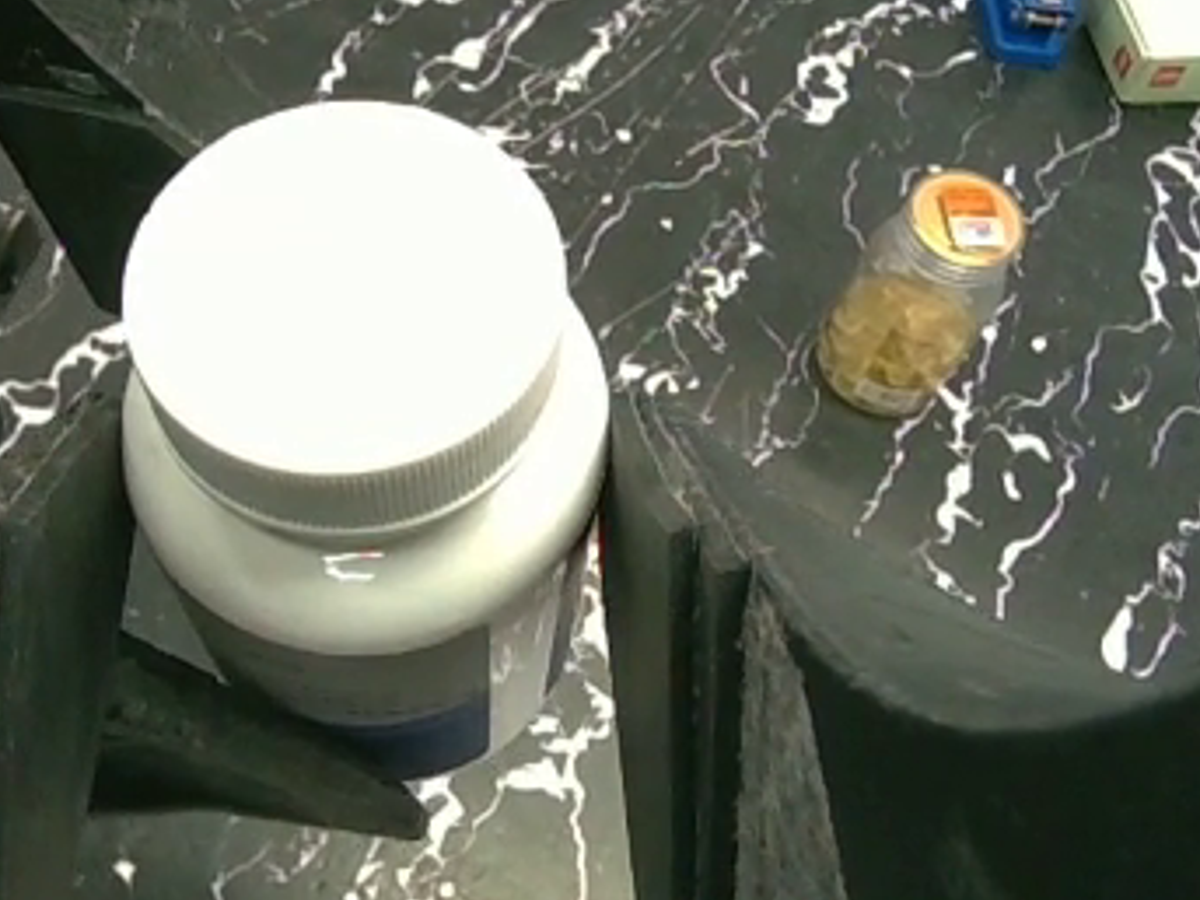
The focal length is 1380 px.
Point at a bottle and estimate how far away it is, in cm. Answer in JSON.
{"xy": [369, 383], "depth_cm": 11.4}
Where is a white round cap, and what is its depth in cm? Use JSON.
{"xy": [348, 278], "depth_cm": 11.9}
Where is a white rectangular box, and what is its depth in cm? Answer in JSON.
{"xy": [1180, 33], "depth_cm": 60.3}
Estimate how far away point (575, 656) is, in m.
0.46
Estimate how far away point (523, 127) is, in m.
0.59
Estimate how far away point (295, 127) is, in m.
0.13
